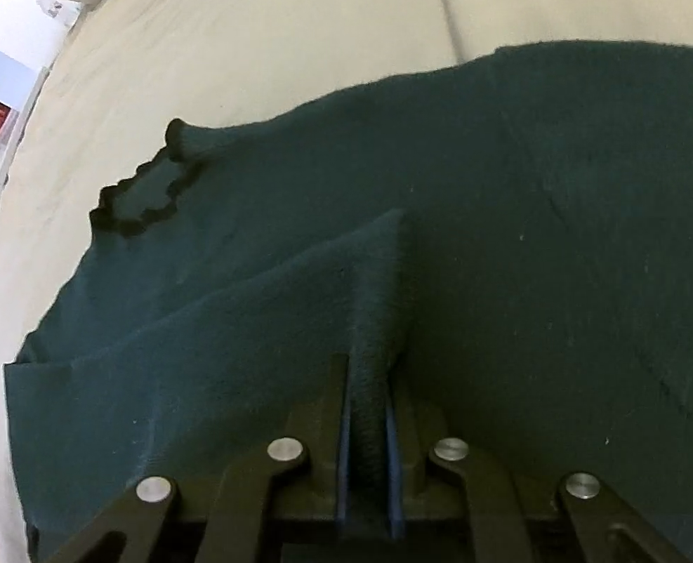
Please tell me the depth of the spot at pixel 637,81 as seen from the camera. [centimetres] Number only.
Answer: 9.9
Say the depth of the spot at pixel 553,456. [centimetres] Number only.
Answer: 9.1
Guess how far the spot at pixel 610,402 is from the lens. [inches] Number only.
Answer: 3.5
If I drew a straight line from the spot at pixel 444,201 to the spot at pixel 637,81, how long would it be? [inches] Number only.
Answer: 2.9
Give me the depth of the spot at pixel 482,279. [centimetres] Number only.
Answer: 11.4
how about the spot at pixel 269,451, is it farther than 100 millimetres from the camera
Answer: no
